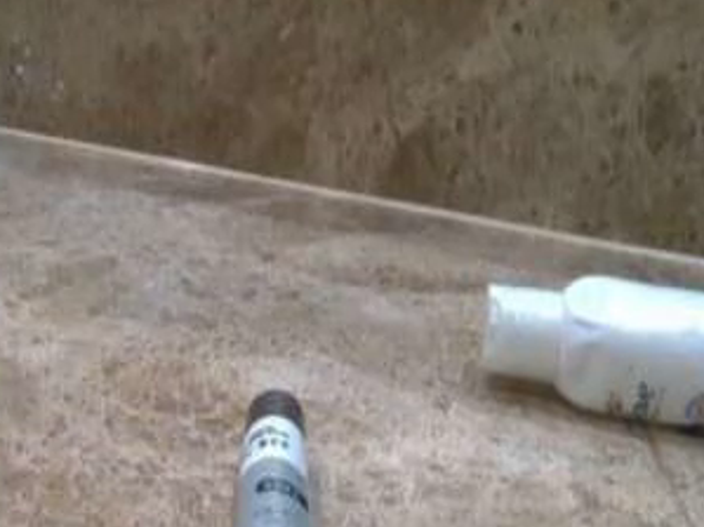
**Say the depth of the small white tube near (274,525). In centimetres, please. Number only.**
21.3

**What's the distance to the spot at (483,250) from the camera position? In centimetres, please. Number only.**
43.3

**How far is the spot at (483,250) from the small white tube near (274,525)? In centimetres, please. Number only.**
24.6

**Next: the spot at (424,323) or the spot at (655,436), which is closer to the camera?**
spot at (655,436)

**Estimate the distance that separates the spot at (48,403) and the spot at (505,172). In centimetres, please. Number only.**
27.7

**From where the camera stands, is the spot at (48,403) or the spot at (538,10) closer?**
spot at (48,403)

**What distance separates the spot at (627,485) from the camera? In centimetres, please. Number only.**
27.6

**Say the depth of the spot at (505,172). In centimetres, please. Number only.**
45.5

